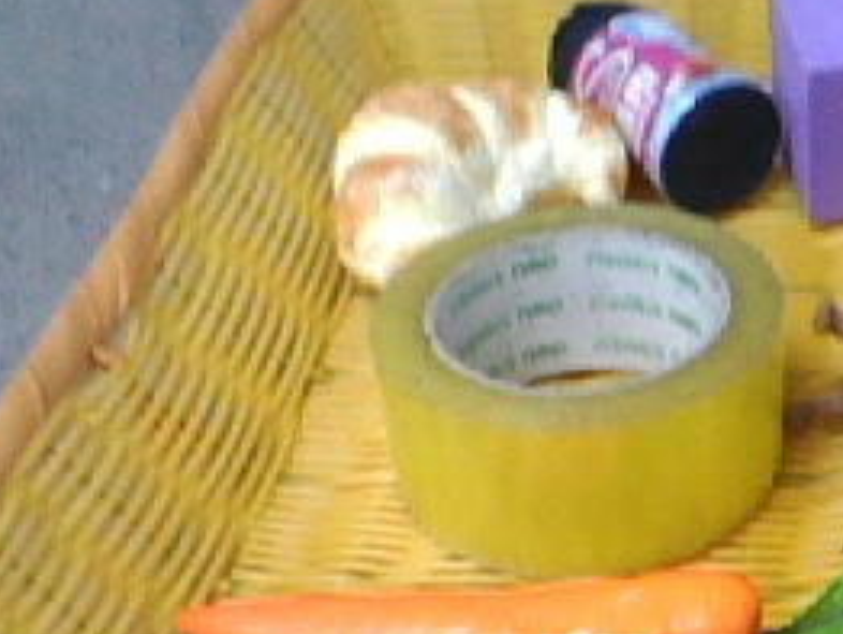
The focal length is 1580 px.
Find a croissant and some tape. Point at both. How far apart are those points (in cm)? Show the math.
Croissant: at (439, 162), depth ≈ 48.9 cm
Tape: at (619, 436), depth ≈ 38.0 cm
Difference across the image ≈ 10.5 cm
Depth difference = 48.9 − 38.0 = 10.9 cm
Distance = √(difference across the image² + depth difference²) = √(10.5² + 10.9²) = 15.1 cm
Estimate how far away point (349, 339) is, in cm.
49.5
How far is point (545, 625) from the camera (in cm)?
34.6
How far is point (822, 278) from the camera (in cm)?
50.6
